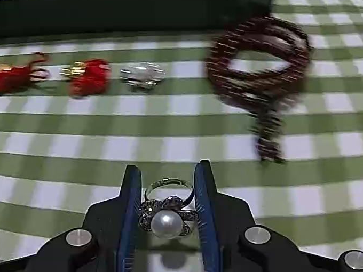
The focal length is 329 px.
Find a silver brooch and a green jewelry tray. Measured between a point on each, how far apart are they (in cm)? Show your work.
Silver brooch: pixel (144, 73), depth ≈ 18.8 cm
Green jewelry tray: pixel (89, 13), depth ≈ 21.9 cm
Difference across the image ≈ 6.0 cm
Depth difference = 21.9 - 18.8 = 3.1 cm
Total distance = sqrt(difference across the image^2 + depth difference^2) = sqrt(6.0^2 + 3.1^2) = 6.8 cm
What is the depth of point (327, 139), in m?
0.149
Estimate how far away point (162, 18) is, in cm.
21.7
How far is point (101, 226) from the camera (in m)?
0.083
